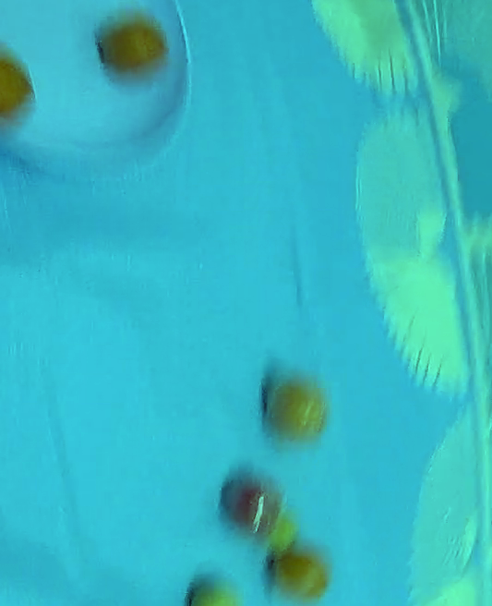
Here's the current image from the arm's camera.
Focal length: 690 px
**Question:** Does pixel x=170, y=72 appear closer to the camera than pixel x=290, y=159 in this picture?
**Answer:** yes

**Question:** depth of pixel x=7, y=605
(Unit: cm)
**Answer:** 25 cm

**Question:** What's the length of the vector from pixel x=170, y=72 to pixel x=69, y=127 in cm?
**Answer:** 8 cm

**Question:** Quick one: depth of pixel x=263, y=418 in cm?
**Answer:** 41 cm

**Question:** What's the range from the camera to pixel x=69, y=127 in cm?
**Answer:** 33 cm

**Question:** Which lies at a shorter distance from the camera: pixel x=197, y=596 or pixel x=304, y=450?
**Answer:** pixel x=197, y=596

